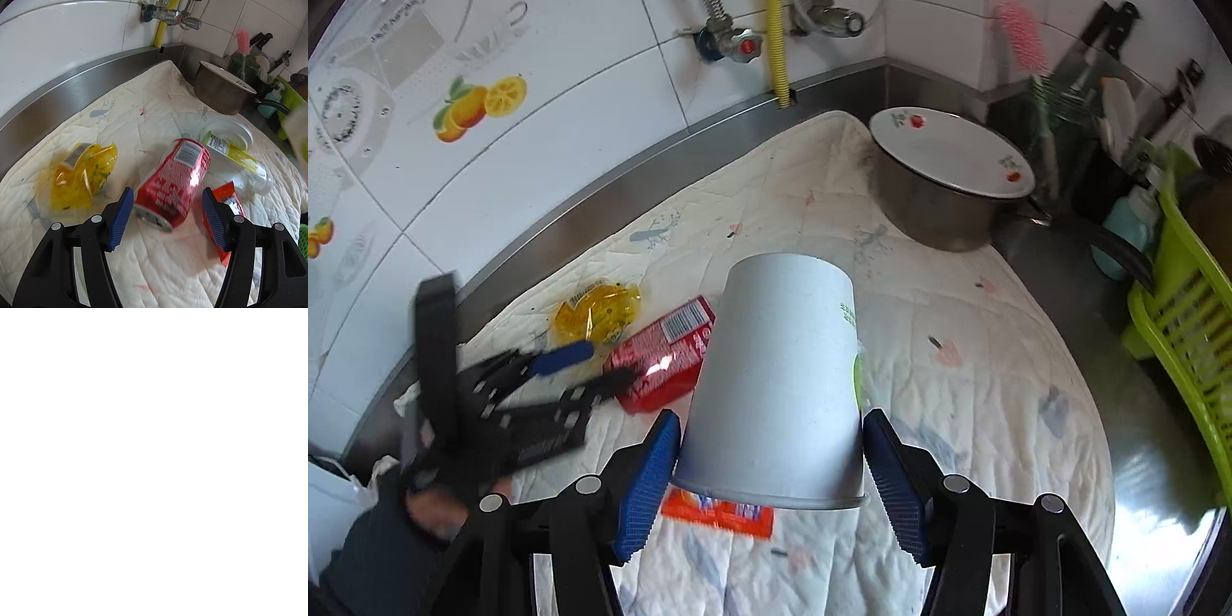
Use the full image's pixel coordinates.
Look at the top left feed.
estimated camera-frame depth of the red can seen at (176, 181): 14.2 cm
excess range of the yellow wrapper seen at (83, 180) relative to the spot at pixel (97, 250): 9.5 cm
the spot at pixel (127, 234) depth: 16.0 cm
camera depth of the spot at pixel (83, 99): 19.0 cm
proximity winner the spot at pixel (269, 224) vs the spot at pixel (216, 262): The spot at pixel (216, 262)
